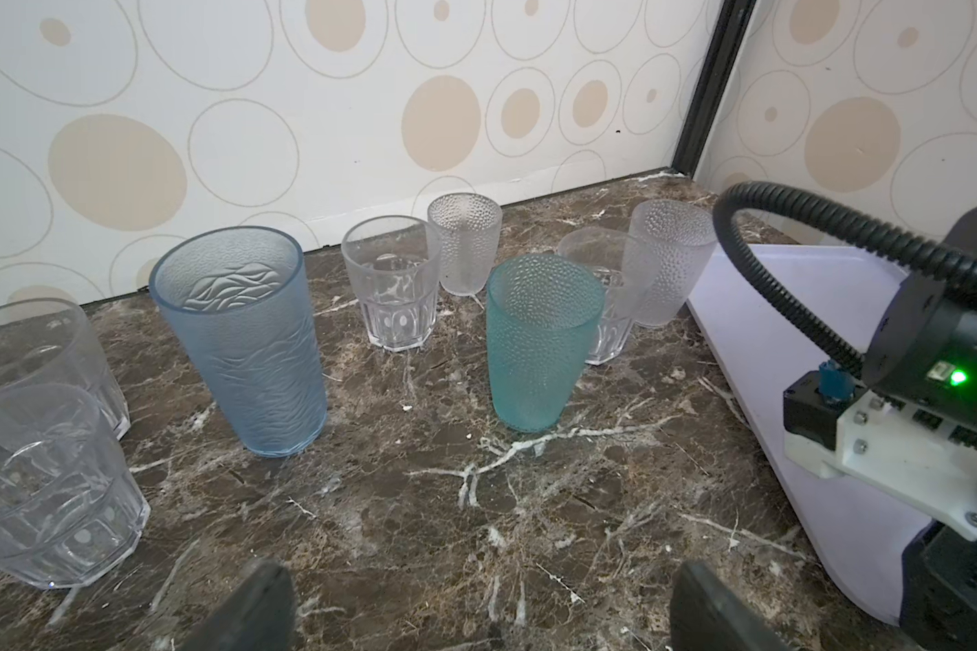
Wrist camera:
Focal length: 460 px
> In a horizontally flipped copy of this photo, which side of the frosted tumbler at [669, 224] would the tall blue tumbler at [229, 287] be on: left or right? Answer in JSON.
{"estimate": "right"}
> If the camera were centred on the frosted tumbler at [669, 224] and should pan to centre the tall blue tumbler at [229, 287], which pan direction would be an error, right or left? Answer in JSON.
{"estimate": "right"}
